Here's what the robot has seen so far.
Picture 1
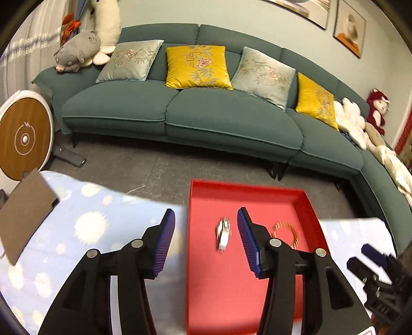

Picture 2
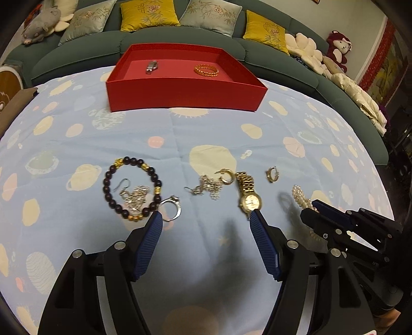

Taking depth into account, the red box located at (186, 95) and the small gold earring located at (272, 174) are 6.1 inches apart.
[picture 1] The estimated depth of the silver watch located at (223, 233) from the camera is 9.3 inches.
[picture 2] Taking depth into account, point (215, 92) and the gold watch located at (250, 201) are 6.2 inches apart.
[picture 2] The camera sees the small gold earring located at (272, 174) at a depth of 7.4 inches.
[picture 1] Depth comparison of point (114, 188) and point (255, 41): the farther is point (255, 41).
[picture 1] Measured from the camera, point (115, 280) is 6.2 inches away.
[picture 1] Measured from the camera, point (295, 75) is 38.0 inches away.
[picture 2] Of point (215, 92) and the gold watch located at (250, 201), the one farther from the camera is point (215, 92).
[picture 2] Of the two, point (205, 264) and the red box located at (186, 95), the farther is the red box located at (186, 95).
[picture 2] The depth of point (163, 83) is 6.9 inches.
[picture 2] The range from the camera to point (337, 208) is 7.3 inches.
